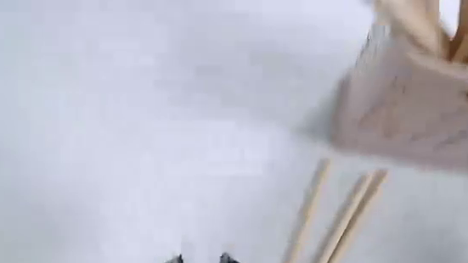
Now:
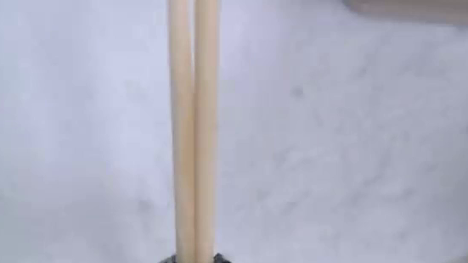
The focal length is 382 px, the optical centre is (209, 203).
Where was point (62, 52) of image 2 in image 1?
[148, 145]
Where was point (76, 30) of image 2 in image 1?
[158, 133]
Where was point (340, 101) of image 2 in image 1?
[324, 192]
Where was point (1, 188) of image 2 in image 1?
[89, 229]
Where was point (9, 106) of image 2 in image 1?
[107, 175]
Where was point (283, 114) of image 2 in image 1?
[286, 196]
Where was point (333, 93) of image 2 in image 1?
[320, 186]
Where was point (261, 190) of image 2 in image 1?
[268, 246]
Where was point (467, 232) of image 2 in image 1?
out of view
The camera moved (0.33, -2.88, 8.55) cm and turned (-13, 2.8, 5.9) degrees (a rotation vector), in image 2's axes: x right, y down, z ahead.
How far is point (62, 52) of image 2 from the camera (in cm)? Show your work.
Same point in image 1: (148, 145)
Lens distortion: small
With the camera's turn undone = (148, 145) rotated by (13, -2.8, -5.9) degrees = (113, 59)
Disparity in x = 113 - 62 = 51 px
Pixels from centre = 113 - 209 = -96 px
Depth = (focal length * move right - pixels from centre * move ahead) / disparity = (382 * 0.33 - (-96) * 8.55) / 51 = (126.06 - (-820.8)) / 51 = 946.86 / 51 = 18.6 cm
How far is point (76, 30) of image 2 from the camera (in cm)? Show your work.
Same point in image 1: (158, 133)
Lens distortion: small
With the camera's turn undone = (158, 133) rotated by (13, -2.8, -5.9) degrees = (122, 44)
Disparity in x = 122 - 76 = 46 px
Pixels from centre = 122 - 209 = -87 px
Depth = (focal length * move right - pixels from centre * move ahead) / disparity = (382 * 0.33 - (-87) * 8.55) / 46 = (126.06 - (-743.85)) / 46 = 869.91 / 46 = 18.9 cm
